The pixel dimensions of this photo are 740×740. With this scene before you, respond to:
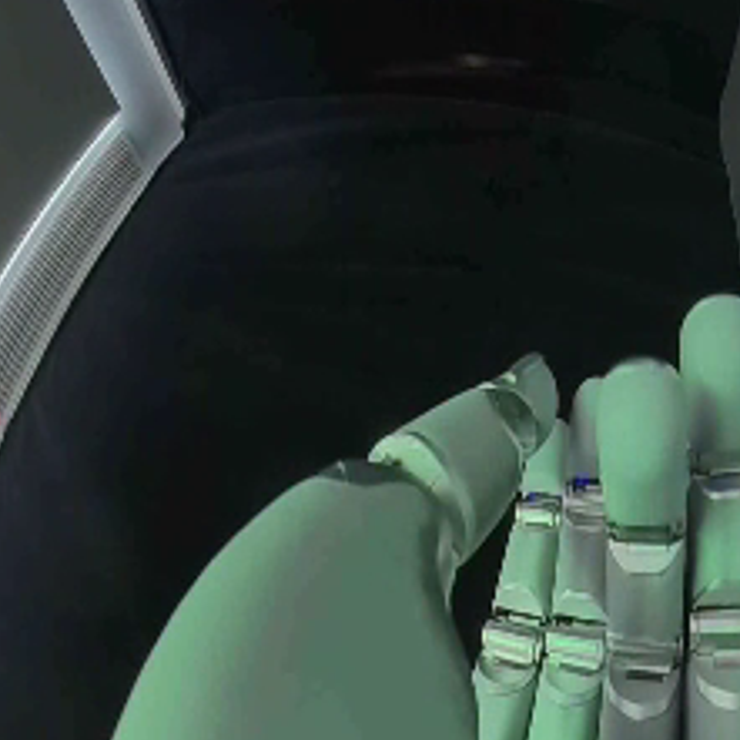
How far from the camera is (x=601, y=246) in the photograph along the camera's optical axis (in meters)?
0.769

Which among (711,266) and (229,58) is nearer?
(711,266)

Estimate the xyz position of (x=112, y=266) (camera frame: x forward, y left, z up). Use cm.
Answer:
(136.6, 81.7, 30.6)

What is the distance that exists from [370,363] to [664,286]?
525 millimetres

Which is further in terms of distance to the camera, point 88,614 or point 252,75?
point 252,75

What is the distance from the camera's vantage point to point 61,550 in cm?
87.0

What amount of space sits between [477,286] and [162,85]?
1429 millimetres

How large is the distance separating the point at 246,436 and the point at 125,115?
50.18 inches

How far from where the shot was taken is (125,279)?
1.283 metres

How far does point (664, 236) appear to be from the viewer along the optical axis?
2.428 feet

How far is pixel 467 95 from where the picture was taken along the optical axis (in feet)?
3.718

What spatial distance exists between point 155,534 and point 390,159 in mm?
833

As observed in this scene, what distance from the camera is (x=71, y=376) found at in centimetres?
116.1

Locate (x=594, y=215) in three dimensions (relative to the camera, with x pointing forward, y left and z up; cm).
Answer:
(80.8, -41.4, 25.8)

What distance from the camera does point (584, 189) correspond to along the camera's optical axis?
2.789 ft

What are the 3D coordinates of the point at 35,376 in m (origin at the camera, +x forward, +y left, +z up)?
(1.259, 1.057, 0.054)

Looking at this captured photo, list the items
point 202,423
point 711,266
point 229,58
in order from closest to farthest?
point 711,266, point 202,423, point 229,58

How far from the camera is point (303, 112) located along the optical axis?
136.8 cm

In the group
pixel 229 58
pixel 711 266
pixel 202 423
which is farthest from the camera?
pixel 229 58

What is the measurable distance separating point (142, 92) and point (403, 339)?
1.392 m

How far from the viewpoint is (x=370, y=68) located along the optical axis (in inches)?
50.74

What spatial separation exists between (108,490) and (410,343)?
0.682 m

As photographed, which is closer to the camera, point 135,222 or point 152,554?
point 152,554
